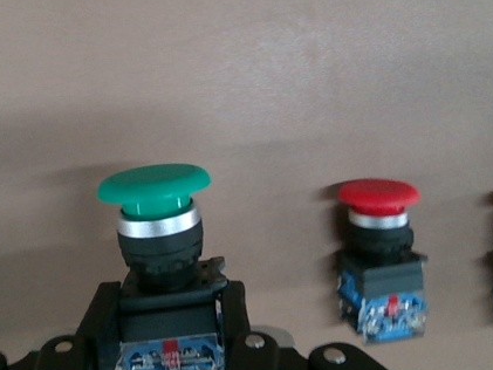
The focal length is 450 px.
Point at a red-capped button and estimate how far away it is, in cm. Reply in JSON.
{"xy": [369, 197], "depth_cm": 22.4}
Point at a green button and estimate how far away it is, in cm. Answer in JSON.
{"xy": [151, 192], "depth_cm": 14.6}
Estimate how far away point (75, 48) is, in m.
0.227
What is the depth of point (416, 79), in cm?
24.6
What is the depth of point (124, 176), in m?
0.163
